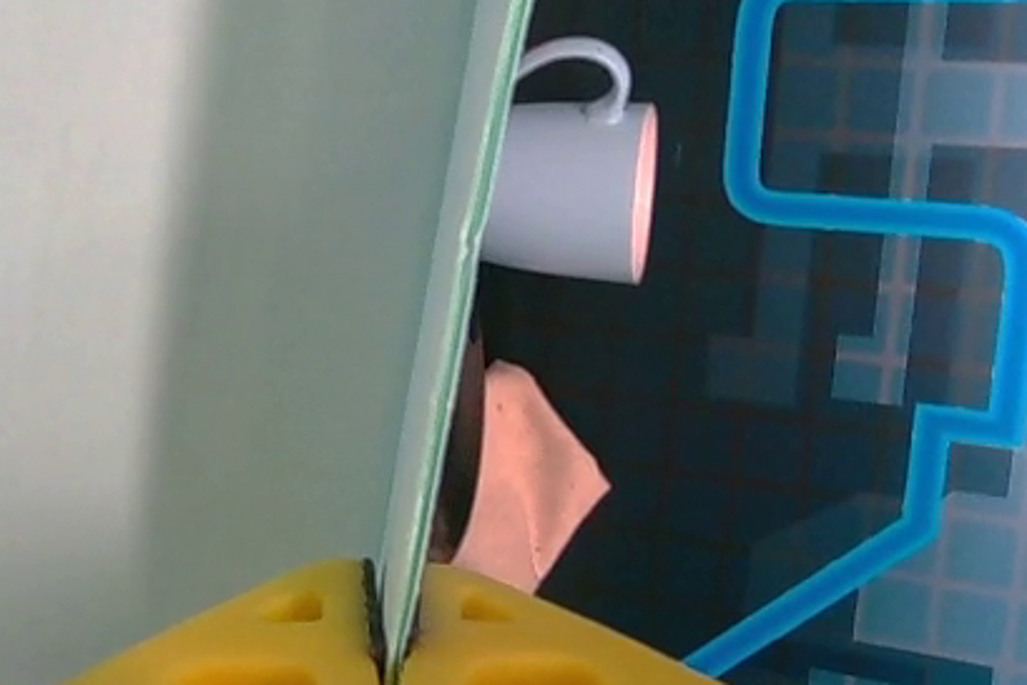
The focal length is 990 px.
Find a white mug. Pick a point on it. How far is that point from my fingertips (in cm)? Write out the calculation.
Where the fingertips would meet: pixel (387, 613), depth ≈ 9.3 cm
White mug: pixel (578, 164), depth ≈ 42.6 cm
Ahead = object depth − fingertip depth = 42.6 − 9.3 = 33.3 cm
Right of the fingertips ≈ 8.8 cm
Down from the fingertips ≈ -7.1 cm
Distance = √(ahead² + right² + down²) = √(33.3² + 8.8² + (-7.1)²) = 35.2 cm
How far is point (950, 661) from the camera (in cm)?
50.4
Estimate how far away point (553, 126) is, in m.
0.438
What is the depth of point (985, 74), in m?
0.476
